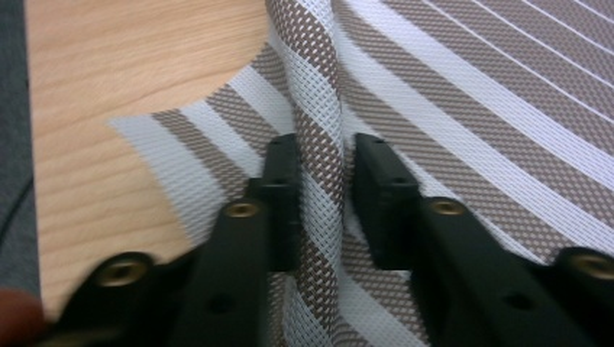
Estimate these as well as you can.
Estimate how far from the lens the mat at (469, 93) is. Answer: 0.135 meters, roughly.
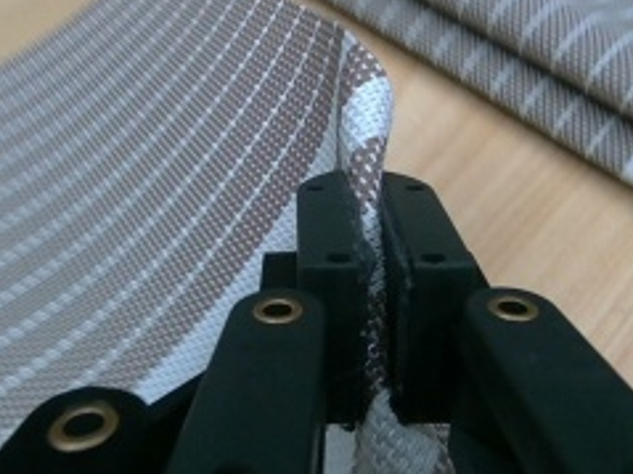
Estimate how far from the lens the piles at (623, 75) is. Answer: 0.175 meters, roughly.
